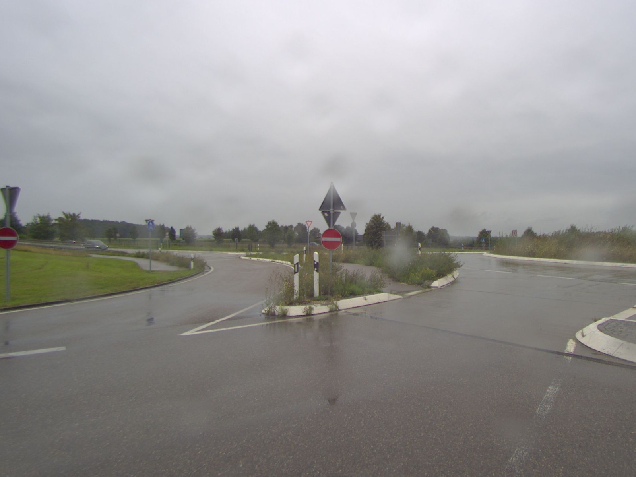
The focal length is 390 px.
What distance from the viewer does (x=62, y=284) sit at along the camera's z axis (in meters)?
14.8

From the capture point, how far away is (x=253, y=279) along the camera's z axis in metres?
16.2

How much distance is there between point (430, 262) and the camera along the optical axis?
14.6 metres

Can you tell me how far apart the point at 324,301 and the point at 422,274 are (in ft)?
18.1

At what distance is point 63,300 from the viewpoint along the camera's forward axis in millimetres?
11131

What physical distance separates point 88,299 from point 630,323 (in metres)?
12.3

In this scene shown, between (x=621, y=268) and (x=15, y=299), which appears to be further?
(x=15, y=299)

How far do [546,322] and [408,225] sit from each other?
65887 millimetres

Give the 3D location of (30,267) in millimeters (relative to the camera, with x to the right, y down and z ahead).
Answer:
(-13365, 1300, 19100)

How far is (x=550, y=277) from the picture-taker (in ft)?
44.5

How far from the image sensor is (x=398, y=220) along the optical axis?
4223 centimetres

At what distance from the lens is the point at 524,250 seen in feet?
90.2

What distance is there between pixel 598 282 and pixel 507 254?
76.8ft

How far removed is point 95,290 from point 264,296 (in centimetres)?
725

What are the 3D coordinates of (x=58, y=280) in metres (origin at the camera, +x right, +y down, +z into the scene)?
(-10.15, 1.56, 16.02)

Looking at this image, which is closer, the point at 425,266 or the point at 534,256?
the point at 425,266

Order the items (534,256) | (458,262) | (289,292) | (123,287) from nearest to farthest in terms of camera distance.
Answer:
(289,292)
(123,287)
(458,262)
(534,256)

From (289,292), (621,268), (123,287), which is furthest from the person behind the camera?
(123,287)

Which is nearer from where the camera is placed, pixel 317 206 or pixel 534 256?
pixel 317 206

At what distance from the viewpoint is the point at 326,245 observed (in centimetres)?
1111

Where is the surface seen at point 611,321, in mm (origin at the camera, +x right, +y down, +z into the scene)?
(4313, 1172, 5481)

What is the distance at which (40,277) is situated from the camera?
16323mm

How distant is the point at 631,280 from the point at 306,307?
19.0ft
